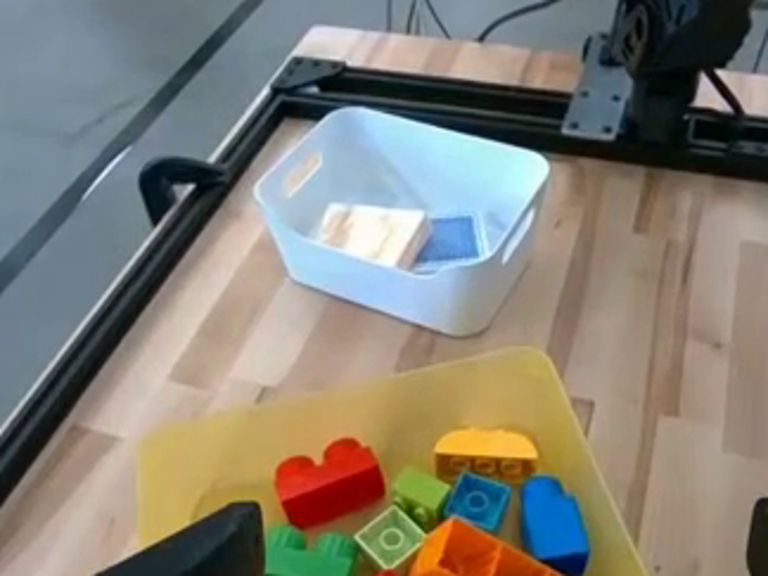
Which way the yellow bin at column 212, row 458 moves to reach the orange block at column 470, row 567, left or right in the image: right.
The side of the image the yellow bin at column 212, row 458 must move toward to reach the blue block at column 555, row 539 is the right.
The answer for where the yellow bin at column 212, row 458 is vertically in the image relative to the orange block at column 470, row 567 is up.
